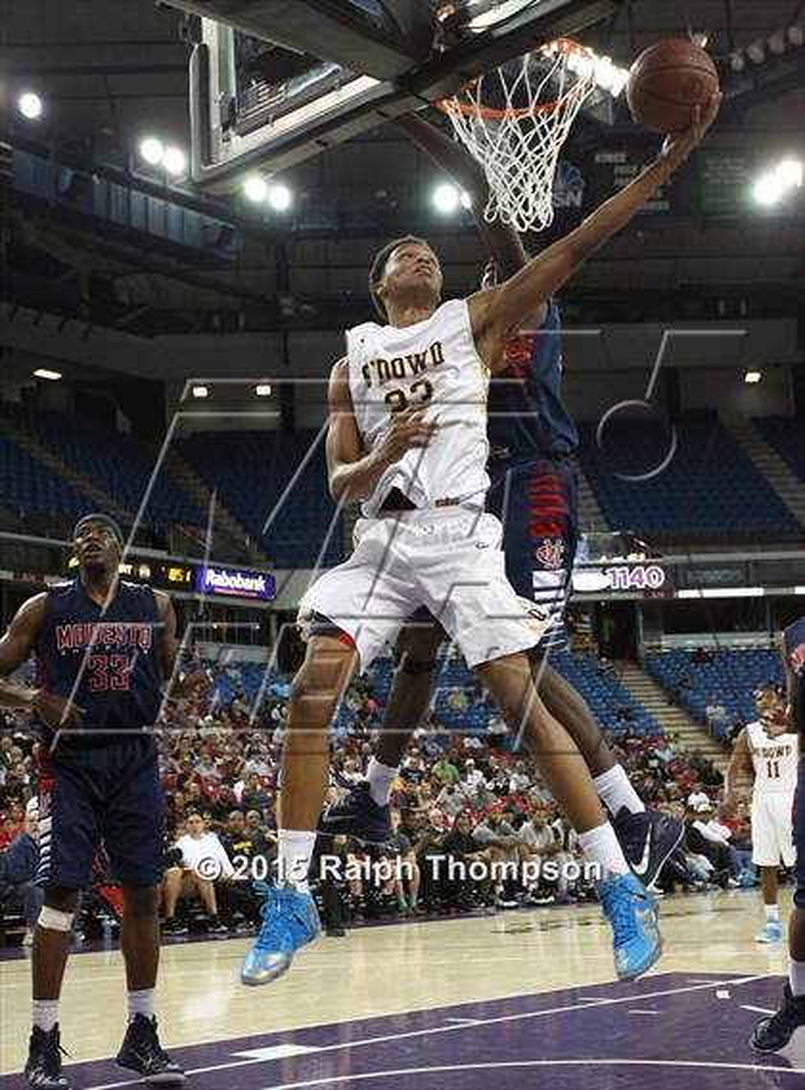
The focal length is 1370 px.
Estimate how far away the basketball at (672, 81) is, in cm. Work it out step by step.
Endpoints: (672, 37), (672, 135)
Actual size ≈ 27.8 cm
Size in pixels = 135 - 37 = 98 px
Depth = focal length × actual size / size in pixels = 1370 × 27.8 / 98 = 388.6 cm
